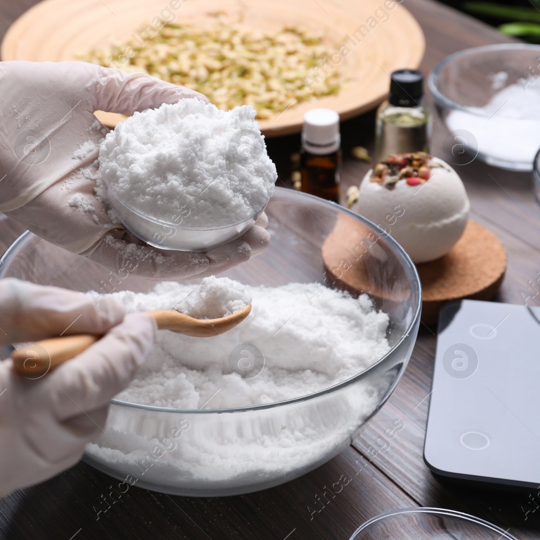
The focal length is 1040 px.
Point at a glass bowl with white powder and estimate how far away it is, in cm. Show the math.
Location: (255, 363)
Edge pixels: (86, 448), (419, 301)
Span in the image = √((419 - 86)² + (448 - 301)²) = 364 px
True span ≈ 17.6 cm
Distance from the camera = focal length · true span / span in the image = 1040 · 17.6 / 364 = 50.3 cm
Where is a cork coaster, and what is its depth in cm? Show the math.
Location: (434, 275)
Edge pixels: (323, 257), (504, 274)
Span in the image = √((504 - 323)² + (274 - 257)²) = 182 px
True span ≈ 10.2 cm
Distance from the camera = focal length · true span / span in the image = 1040 · 10.2 / 182 = 58.3 cm
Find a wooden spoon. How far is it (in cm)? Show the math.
Location: (79, 343)
Edge pixels: (12, 362), (252, 309)
Span in the image = √((252 - 12)² + (362 - 309)²) = 246 px
True span ≈ 9.7 cm
Distance from the camera = focal length · true span / span in the image = 1040 · 9.7 / 246 = 41.0 cm
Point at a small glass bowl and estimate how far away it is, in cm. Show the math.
Location: (176, 227)
Edge pixels: (116, 215), (239, 236)
Span in the image = √((239 - 116)² + (236 - 215)²) = 125 px
True span ≈ 6.0 cm
Distance from the camera = focal length · true span / span in the image = 1040 · 6.0 / 125 = 49.9 cm
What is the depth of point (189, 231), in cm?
48.9
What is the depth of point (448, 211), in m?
0.582
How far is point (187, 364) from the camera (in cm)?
50.7
